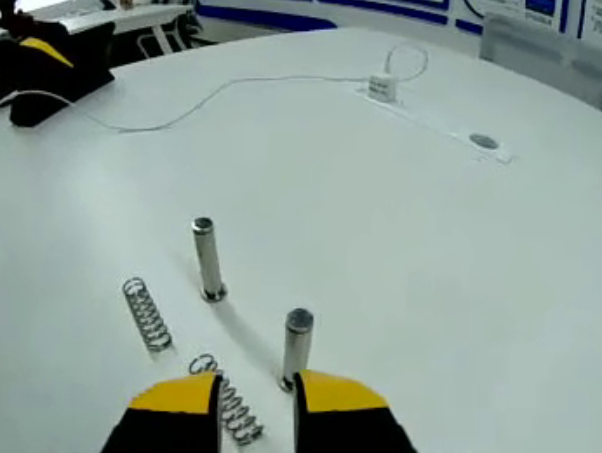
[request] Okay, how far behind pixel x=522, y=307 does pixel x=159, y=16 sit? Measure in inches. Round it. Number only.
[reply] 63
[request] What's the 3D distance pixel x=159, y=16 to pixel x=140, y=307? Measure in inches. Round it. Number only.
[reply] 86
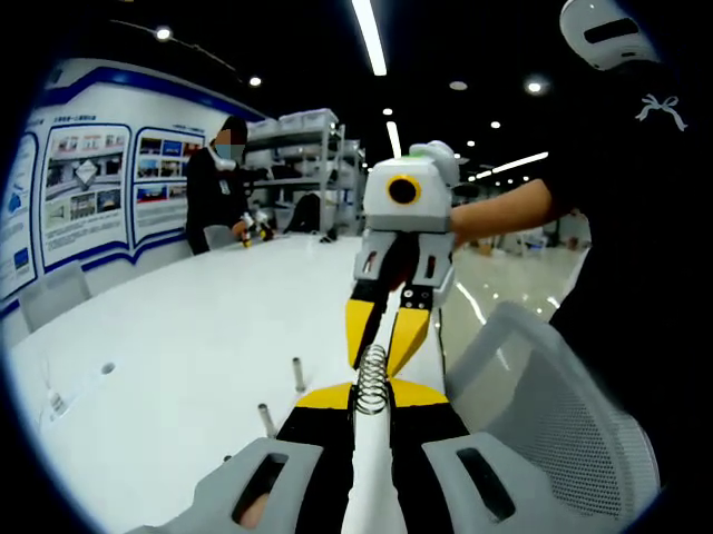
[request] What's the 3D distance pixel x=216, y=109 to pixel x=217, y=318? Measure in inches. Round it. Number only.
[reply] 113
